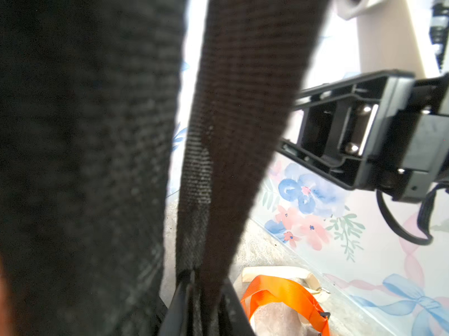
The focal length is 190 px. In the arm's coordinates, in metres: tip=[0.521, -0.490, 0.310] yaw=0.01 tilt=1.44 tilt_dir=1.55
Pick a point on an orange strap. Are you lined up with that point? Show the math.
Orange strap: pixel (268, 289)
Going straight down, the gripper lands at: (206, 277)
Gap right in the image: about 0.169 m
Gap up in the image: about 0.112 m (measured parallel to the ground, though from here the point appears below the landing spot)
Image right, in the arm's axes = (cos(yaw), sin(yaw)) = (cos(0.01), sin(0.01)) = (1.000, 0.010)
Image up, in the arm's axes = (-sin(yaw), cos(yaw)) = (-0.010, 1.000)
Move = gap right * image right + gap up * image up = 0.169 * (1.000, 0.010) + 0.112 * (-0.010, 1.000) = (0.168, 0.114) m
New position = tip + move = (0.521, -0.490) + (0.168, 0.114) = (0.689, -0.376) m
Length of the move = sqrt(0.168^2 + 0.114^2) = 0.203 m
Lined up (within 0.02 m)? 0.203 >= 0.02, so no
